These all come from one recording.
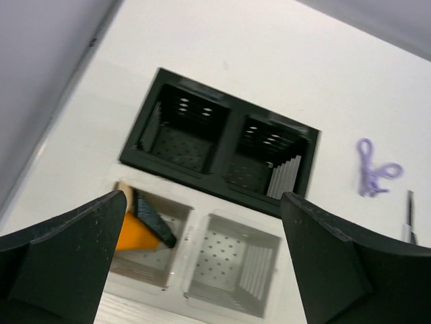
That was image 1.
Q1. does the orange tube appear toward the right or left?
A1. left

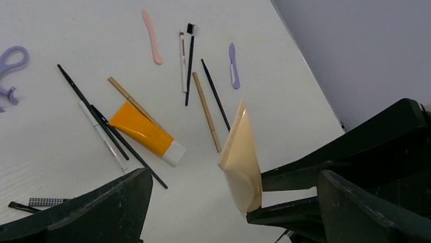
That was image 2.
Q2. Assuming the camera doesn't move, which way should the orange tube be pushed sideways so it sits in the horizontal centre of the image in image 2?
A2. right

